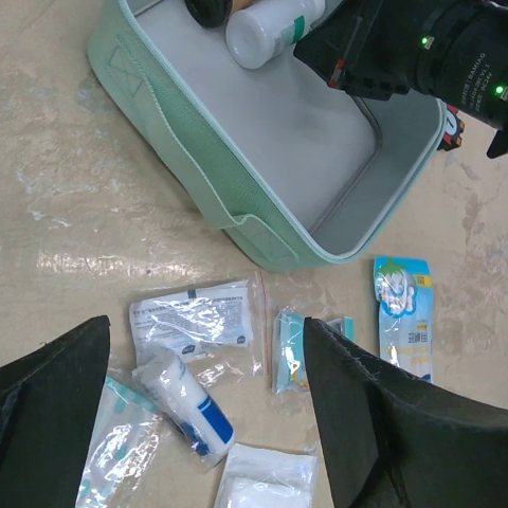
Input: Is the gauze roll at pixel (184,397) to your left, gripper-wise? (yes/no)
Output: Yes
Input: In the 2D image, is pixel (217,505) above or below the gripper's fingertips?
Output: Below.
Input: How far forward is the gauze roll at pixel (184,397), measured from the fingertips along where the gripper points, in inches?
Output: Roughly 1.4 in.
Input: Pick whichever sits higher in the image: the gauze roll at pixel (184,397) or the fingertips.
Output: The fingertips.
